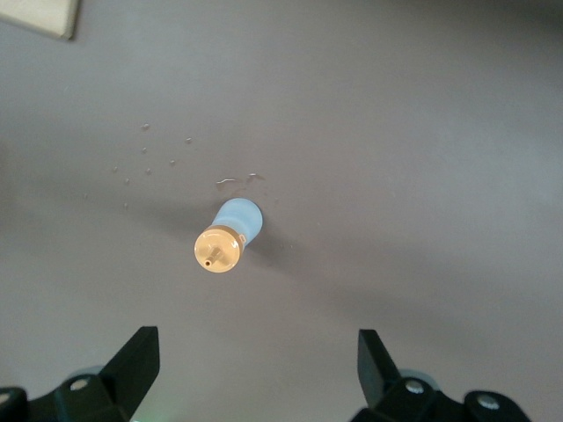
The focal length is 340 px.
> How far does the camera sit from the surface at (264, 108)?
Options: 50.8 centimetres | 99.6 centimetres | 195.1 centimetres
50.8 centimetres
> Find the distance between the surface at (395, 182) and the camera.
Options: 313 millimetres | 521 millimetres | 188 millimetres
521 millimetres
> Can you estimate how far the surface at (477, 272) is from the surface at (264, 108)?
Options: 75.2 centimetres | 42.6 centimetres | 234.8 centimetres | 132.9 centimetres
42.6 centimetres
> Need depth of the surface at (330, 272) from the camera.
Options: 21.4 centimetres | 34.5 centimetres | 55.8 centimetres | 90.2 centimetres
55.8 centimetres
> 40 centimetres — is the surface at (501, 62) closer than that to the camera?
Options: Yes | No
No
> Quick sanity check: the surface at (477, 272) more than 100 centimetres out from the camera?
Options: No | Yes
No
